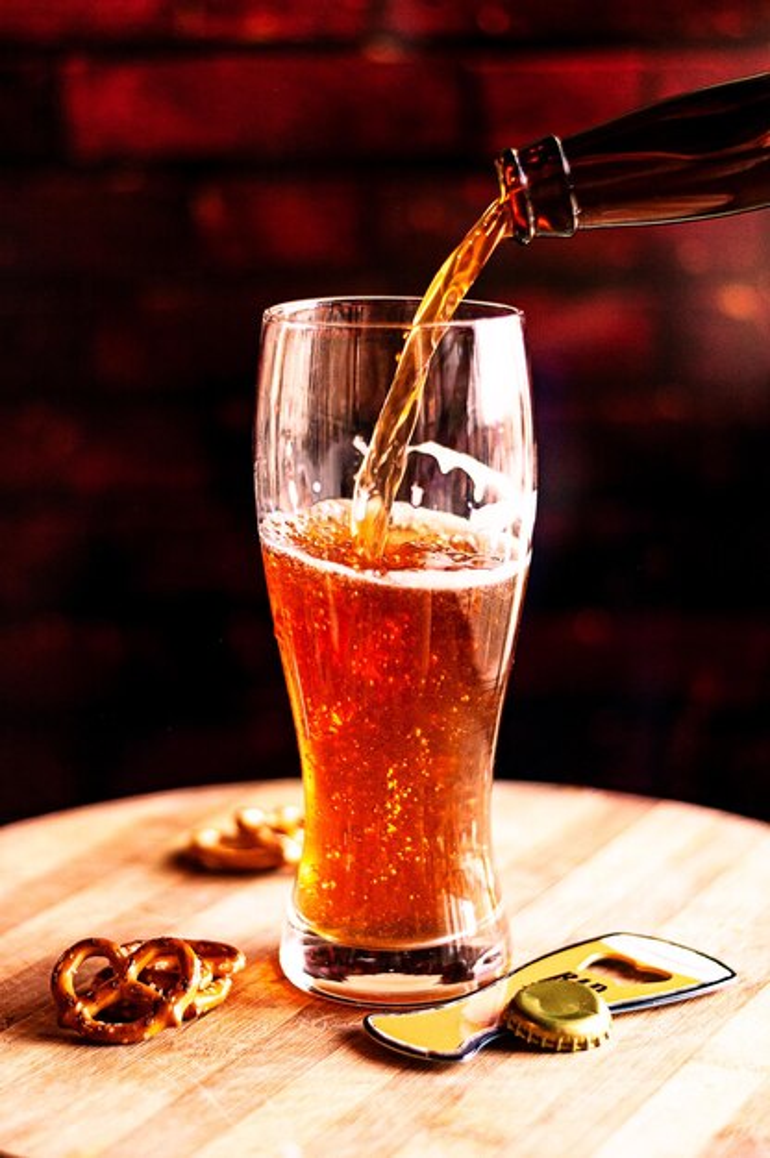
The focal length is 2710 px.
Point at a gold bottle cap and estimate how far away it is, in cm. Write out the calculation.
Pixel: (559, 1016)
Edges: (506, 1010), (611, 1022)
Span in pixels = √((611 − 506)² + (1022 − 1010)²) = 106 px
Physical span ≈ 3.0 cm
Depth = focal length × physical span / span in pixels = 2710 × 3.0 / 106 = 76.7 cm
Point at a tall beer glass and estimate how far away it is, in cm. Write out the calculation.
Pixel: (393, 637)
Edges: (393, 298), (398, 1003)
Span in pixels = √((398 − 393)² + (1003 − 298)²) = 705 px
Physical span ≈ 20.9 cm
Depth = focal length × physical span / span in pixels = 2710 × 20.9 / 705 = 80.3 cm
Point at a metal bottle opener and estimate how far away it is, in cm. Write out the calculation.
Pixel: (582, 962)
Edges: (374, 1036), (726, 966)
Span in pixels = √((726 − 374)² + (1036 − 966)²) = 359 px
Physical span ≈ 10.7 cm
Depth = focal length × physical span / span in pixels = 2710 × 10.7 / 359 = 80.8 cm
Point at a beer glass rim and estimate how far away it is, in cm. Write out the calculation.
Pixel: (328, 320)
Edges: (263, 313), (522, 313)
Span in pixels = 522 − 263 = 259 px
Physical span ≈ 7.8 cm
Depth = focal length × physical span / span in pixels = 2710 × 7.8 / 259 = 81.6 cm
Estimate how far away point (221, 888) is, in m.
0.898
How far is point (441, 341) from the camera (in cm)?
78.0
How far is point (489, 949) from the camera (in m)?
0.830
